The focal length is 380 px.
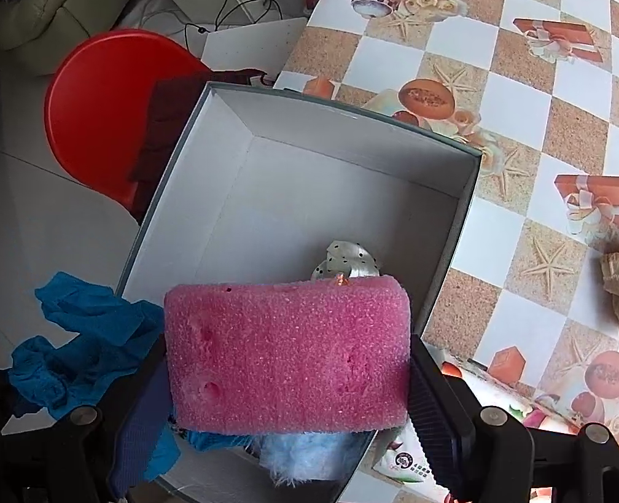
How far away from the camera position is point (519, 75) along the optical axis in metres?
0.290

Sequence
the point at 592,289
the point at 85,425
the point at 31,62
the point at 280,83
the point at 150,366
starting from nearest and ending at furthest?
the point at 85,425
the point at 150,366
the point at 592,289
the point at 280,83
the point at 31,62

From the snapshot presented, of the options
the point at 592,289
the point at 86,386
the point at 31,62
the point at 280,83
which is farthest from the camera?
the point at 31,62

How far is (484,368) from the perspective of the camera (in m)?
0.273

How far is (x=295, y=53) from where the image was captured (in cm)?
35.2

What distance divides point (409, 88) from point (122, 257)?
1000 millimetres

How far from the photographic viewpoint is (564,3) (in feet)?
0.914

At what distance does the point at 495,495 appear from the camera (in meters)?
0.054

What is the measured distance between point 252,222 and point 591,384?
0.338 meters

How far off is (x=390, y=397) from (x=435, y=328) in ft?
0.668

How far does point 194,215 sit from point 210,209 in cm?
2.2

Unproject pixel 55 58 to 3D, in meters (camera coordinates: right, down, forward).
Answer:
(-0.887, -0.681, 0.983)

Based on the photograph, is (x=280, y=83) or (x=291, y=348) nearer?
(x=291, y=348)

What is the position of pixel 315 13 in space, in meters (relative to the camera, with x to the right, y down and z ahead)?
(0.010, -0.257, 0.352)

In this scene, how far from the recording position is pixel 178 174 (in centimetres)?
26.7

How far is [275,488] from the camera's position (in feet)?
0.870

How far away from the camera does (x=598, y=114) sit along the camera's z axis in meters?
0.265

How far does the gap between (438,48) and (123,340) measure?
1.165 ft

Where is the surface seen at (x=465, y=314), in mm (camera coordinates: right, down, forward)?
(125, 51, 282)

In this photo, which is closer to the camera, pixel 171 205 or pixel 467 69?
pixel 171 205

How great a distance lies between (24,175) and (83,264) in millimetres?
610

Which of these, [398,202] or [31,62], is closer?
[398,202]

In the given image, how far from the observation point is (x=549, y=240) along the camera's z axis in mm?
270
